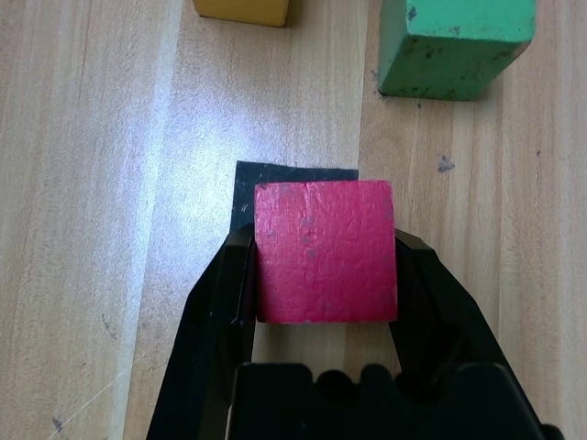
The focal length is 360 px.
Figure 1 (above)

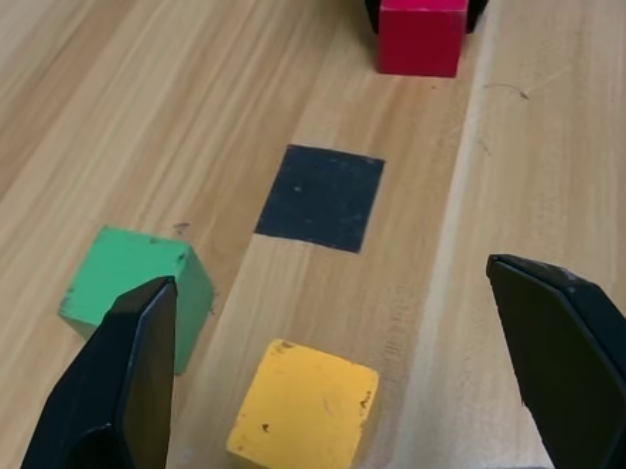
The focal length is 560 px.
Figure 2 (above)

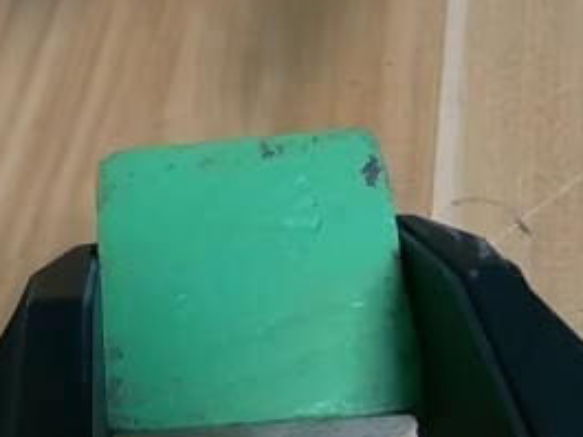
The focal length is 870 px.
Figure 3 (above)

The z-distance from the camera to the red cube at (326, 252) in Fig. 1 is 10.9 centimetres.
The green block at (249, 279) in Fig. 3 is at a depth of 12.3 centimetres.
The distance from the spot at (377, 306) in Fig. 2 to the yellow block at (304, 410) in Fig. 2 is 7.2 centimetres.
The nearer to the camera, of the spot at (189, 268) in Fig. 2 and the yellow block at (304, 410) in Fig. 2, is the yellow block at (304, 410) in Fig. 2.
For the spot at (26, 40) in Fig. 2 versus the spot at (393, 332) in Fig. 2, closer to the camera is the spot at (393, 332) in Fig. 2.
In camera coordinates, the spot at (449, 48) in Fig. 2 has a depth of 29.2 centimetres.
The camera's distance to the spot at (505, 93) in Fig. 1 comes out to 15.2 centimetres.
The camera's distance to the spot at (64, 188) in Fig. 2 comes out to 28.3 centimetres.
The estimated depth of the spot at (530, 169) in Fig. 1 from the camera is 14.6 centimetres.
